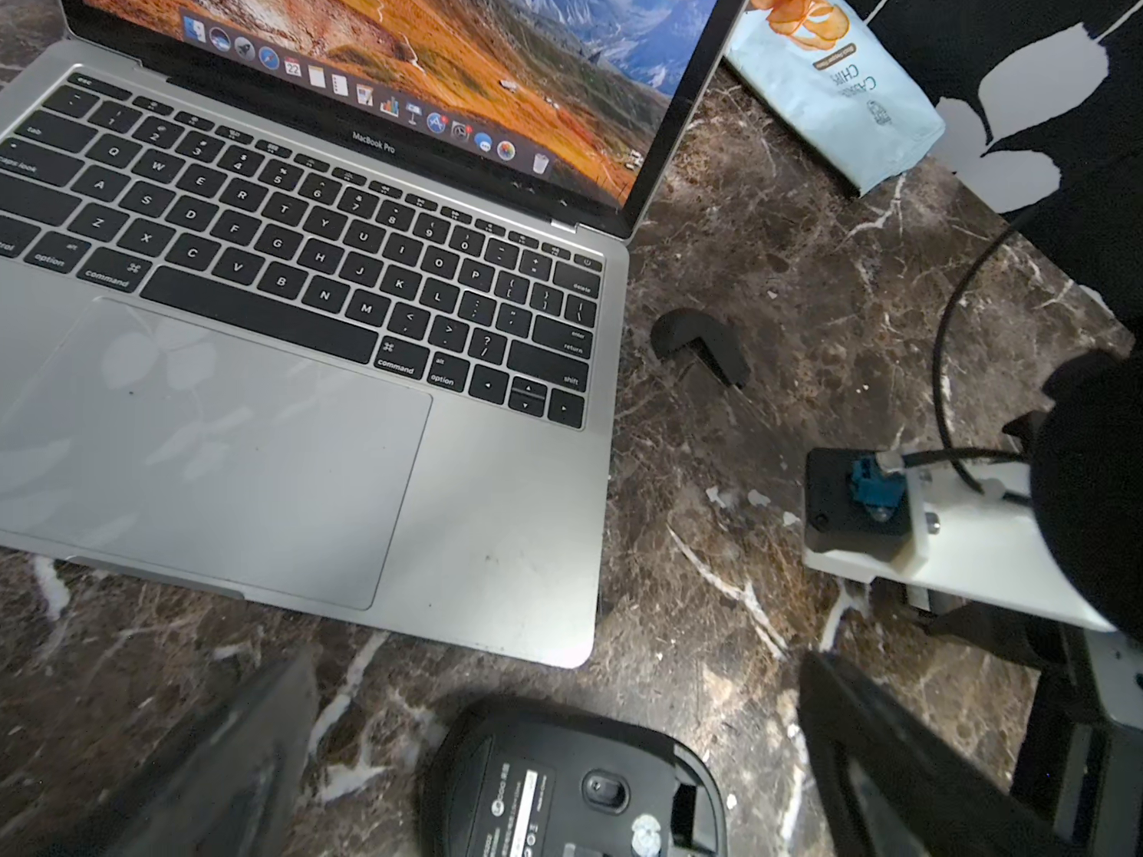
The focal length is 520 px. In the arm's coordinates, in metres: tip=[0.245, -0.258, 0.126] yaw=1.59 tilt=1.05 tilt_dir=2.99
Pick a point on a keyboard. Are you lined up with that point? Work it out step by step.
Keyboard: at (135, 196)
Going straight down, the gripper lands at: (465, 698)
Error right in the picture ~ -0.165 m
Error up in the picture ~ 0.179 m
Picture right, in the arm's axes = (cos(yaw), sin(yaw)) = (cos(1.59), sin(1.59)) = (-0.019, 1.000)
Picture up, in the arm's axes = (-sin(yaw), cos(yaw)) = (-1.000, -0.019)
Move = error right * picture right + error up * picture up = -0.165 * (-0.019, 1.000) + 0.179 * (-1.000, -0.019) = (-0.176, -0.168) m
Goal = tip + move = (0.245, -0.258) + (-0.176, -0.168) = (0.069, -0.426) m
Distance to move = sqrt((-0.176)**2 + (-0.168)**2) = 0.243 m
Lined up (within 0.02 m)? 0.243 >= 0.02, so no
